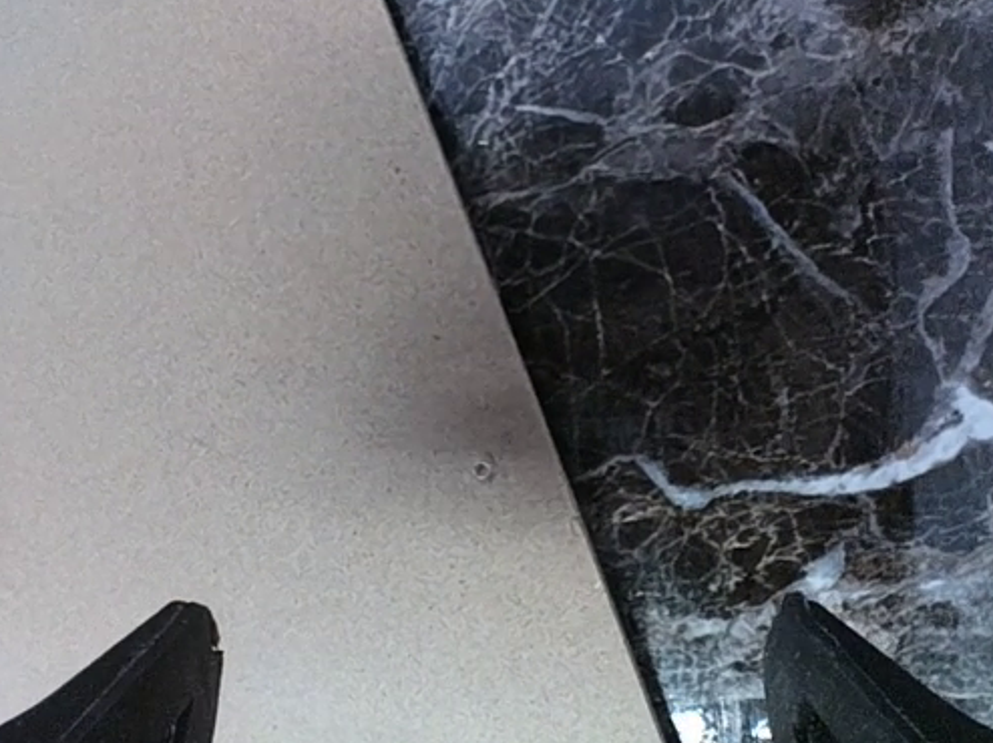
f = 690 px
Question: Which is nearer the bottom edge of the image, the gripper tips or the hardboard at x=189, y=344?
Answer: The gripper tips

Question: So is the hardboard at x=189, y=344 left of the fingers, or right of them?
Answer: Left

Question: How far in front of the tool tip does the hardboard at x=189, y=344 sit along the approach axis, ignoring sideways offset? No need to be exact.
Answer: Around 7 cm

